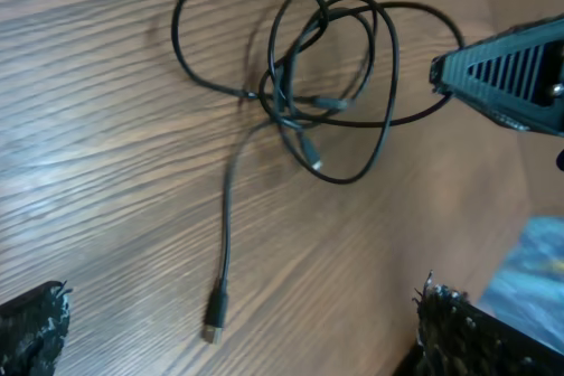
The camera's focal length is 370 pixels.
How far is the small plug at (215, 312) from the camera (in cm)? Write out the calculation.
True size ≈ 4.3 cm
Edges: (210, 343), (220, 289)
Size in the image = √((220 − 210)² + (343 − 289)²) = 55 px
Depth = focal length × true size ÷ size in the image = 370 × 4.3 ÷ 55 = 28.9 cm
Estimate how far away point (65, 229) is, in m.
0.23
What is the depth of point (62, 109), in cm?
23.7
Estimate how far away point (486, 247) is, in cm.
62.6
